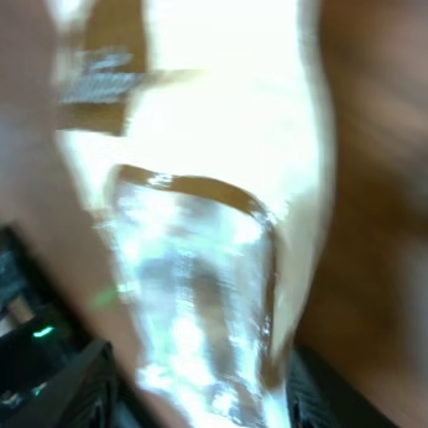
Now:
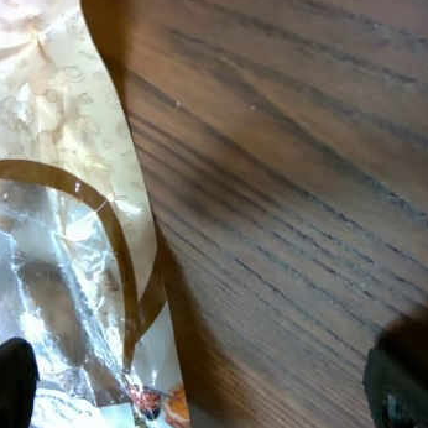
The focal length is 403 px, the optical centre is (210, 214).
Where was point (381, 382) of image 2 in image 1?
on the gripper
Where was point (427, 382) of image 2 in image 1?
on the gripper
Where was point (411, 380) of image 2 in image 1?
on the gripper
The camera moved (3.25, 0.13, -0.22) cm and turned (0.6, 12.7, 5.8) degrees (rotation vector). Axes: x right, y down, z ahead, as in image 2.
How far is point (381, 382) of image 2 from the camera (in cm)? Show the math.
In image 1: it moves with the camera, so can't triangulate
Depth by eye ≈ 9.1 cm
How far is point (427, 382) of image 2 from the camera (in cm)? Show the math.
In image 1: it moves with the camera, so can't triangulate
Depth by eye ≈ 7.3 cm
